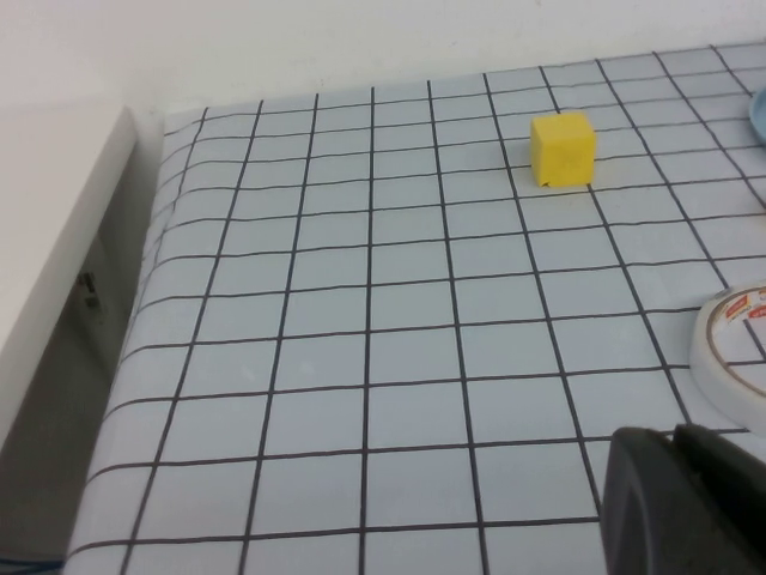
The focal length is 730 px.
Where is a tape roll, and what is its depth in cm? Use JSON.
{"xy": [736, 347], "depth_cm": 36.8}
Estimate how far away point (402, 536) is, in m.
0.305
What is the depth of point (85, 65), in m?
0.641
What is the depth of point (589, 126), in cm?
48.5
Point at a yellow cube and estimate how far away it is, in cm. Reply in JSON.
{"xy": [563, 149], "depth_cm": 48.1}
